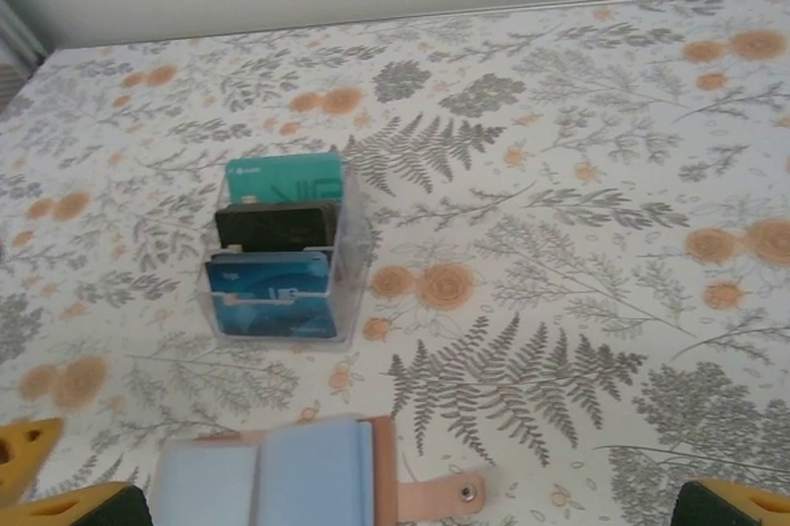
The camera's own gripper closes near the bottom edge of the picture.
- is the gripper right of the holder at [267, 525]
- yes
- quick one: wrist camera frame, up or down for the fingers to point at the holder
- down
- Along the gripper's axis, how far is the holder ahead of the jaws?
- 5.9 inches
